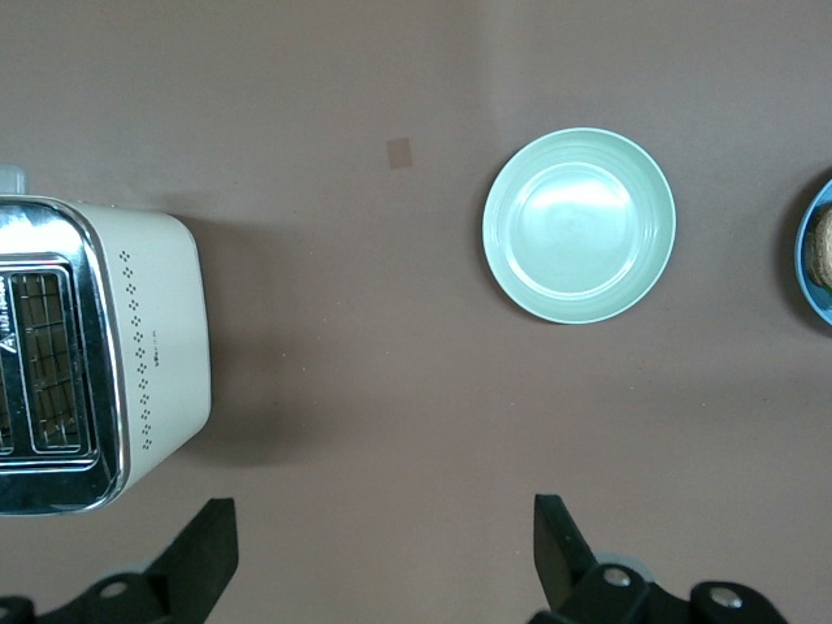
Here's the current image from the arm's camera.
(1) The gripper needs to line up with the mint-green plate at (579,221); what side-to-side move does that take? Use meters. Answer in JSON. Positive means right.
Solution: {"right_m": 0.177}
(2) I need the distance between the fingertips and the toaster. Use meters. Answer in JSON.
Solution: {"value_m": 0.314}
(3) Along the direction of approach, how far does the mint-green plate lie ahead of the tips? Use meters. Answer in JSON.
Solution: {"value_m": 0.380}
